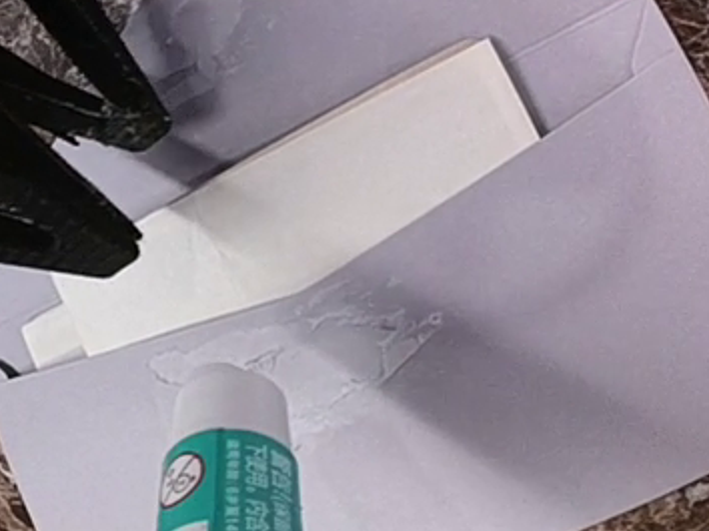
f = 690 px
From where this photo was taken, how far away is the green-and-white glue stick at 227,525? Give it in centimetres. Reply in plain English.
8.9 cm.
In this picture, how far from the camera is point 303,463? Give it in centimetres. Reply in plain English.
The depth is 17.0 cm.
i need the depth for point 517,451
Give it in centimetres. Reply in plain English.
Somewhere near 16.1 cm.
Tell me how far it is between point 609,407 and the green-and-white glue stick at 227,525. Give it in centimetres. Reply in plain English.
They're about 10.3 cm apart.
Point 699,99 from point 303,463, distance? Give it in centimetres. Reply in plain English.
13.3 cm
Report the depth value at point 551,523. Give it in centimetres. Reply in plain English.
The camera is 15.9 cm from point 551,523.
